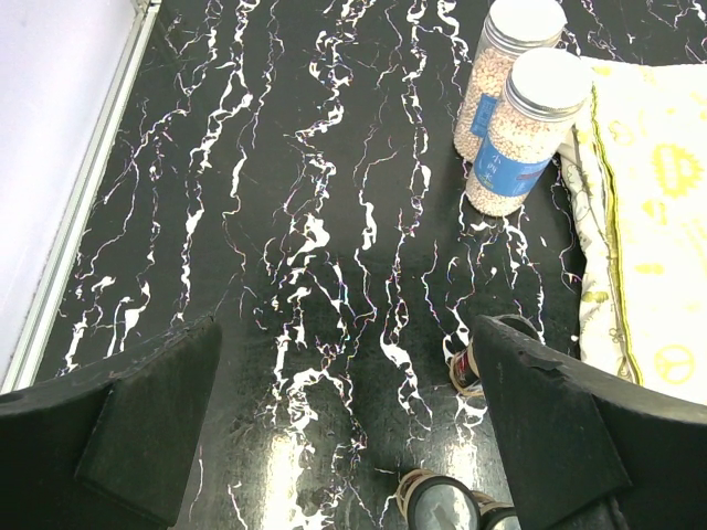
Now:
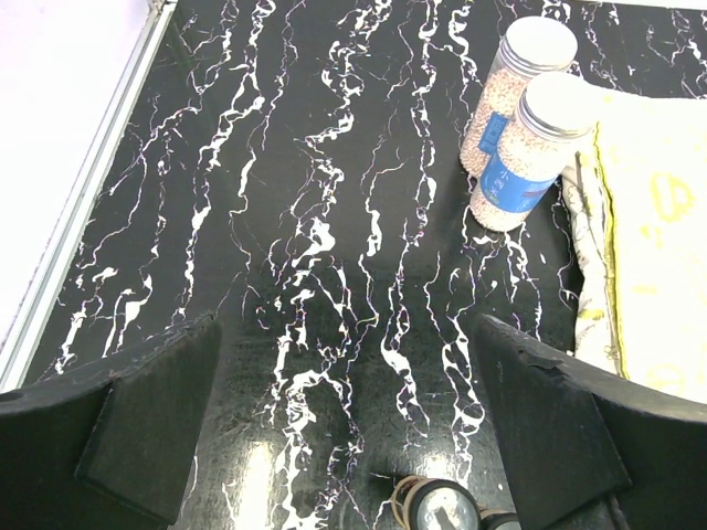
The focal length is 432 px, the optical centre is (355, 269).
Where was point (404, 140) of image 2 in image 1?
[396, 128]
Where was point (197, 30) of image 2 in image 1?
[182, 30]
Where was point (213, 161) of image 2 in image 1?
[204, 163]
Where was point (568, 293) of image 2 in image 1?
[571, 275]
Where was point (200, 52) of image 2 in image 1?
[186, 53]
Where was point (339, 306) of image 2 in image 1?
[336, 302]
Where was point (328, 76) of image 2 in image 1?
[316, 68]
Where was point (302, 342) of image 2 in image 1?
[300, 341]
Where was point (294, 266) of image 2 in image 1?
[289, 264]
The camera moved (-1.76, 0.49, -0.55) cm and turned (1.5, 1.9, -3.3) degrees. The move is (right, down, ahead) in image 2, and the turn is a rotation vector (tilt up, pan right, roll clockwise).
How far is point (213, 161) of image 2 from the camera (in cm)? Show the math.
Same point in image 1: (204, 163)
Lens distortion: small
Without the rotation = (204, 163) rotated by (-1.5, -1.9, 3.3) degrees = (195, 165)
Parallax in x = 195 - 213 = -18 px
Pixels from centre = 195 - 355 = -160 px
Depth = (focal length * move right - pixels from centre * move ahead) / parallax = (432 * (-1.76) - (-160) * (-0.55)) / (-18) = (-760.32 - 88) / (-18) = -848.32 / (-18) = 47.1 cm
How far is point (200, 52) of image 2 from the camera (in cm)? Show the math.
Same point in image 1: (186, 53)
Lens distortion: small
Without the rotation = (186, 53) rotated by (-1.5, -1.9, 3.3) degrees = (184, 55)
Parallax in x = 184 - 200 = -16 px
Pixels from centre = 184 - 355 = -171 px
Depth = (focal length * move right - pixels from centre * move ahead) / parallax = (432 * (-1.76) - (-171) * (-0.55)) / (-16) = (-760.32 - 94.05) / (-16) = -854.37 / (-16) = 53.4 cm
